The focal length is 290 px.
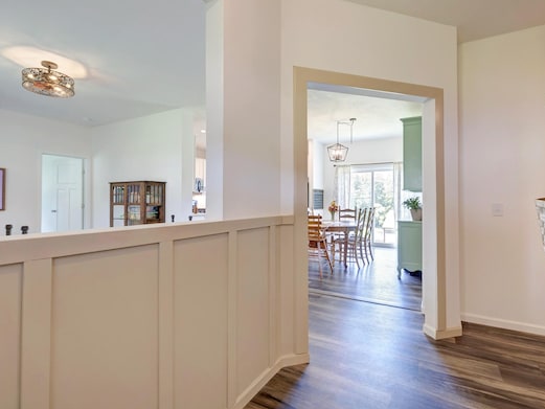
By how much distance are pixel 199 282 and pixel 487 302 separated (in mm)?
2768

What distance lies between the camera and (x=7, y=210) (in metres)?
4.80

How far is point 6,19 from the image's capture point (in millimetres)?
2366

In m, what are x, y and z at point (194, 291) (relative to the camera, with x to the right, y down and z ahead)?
(-0.35, 0.39, 1.31)

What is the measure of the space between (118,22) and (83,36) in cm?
47

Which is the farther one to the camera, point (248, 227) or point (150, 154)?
point (150, 154)

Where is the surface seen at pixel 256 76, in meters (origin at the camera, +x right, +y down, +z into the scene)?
(-0.10, -0.81, 1.79)

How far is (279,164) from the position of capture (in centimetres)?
204

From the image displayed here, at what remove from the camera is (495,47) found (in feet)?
8.48

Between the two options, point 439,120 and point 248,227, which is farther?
point 439,120

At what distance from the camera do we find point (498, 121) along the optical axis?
101 inches

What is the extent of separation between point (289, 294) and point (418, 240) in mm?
2794

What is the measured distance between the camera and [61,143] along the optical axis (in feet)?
17.8

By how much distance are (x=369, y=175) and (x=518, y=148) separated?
487 cm

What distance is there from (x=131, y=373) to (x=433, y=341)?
231 cm

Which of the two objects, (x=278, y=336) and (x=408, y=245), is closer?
(x=278, y=336)

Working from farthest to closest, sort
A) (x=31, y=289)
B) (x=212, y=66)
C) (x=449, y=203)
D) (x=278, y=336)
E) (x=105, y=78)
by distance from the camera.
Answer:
(x=105, y=78), (x=449, y=203), (x=278, y=336), (x=212, y=66), (x=31, y=289)

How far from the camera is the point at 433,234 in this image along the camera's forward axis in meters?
2.42

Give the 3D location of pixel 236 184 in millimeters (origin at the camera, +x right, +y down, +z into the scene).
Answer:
(-200, -115, 1645)

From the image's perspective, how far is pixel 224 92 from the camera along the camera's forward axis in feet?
5.02

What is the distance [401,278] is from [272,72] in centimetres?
354

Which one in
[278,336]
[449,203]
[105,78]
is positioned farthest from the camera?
[105,78]

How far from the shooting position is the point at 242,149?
5.51 ft
